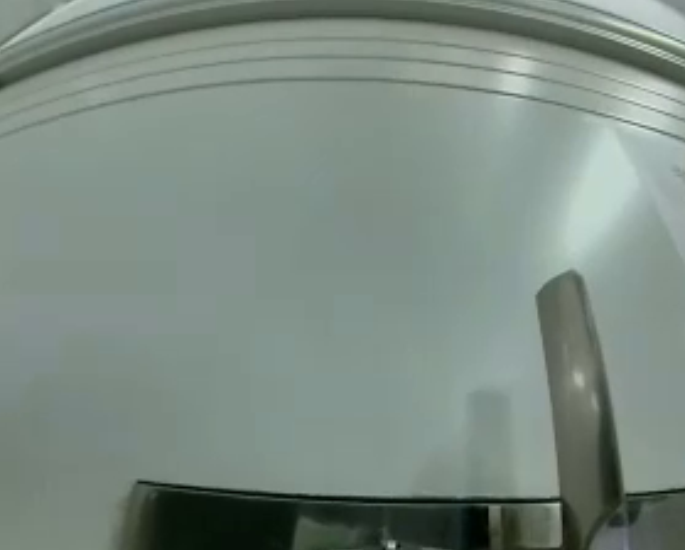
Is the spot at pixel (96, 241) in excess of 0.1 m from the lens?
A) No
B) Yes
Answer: B)
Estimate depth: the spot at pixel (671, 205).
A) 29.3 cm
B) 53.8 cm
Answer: A)
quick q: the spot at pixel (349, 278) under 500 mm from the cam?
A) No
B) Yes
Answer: B)
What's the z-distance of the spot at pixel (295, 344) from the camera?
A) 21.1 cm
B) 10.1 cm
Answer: A)
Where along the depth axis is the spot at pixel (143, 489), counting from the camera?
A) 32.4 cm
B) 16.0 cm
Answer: B)
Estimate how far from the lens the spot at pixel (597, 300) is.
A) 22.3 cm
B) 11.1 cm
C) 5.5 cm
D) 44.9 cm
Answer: A)
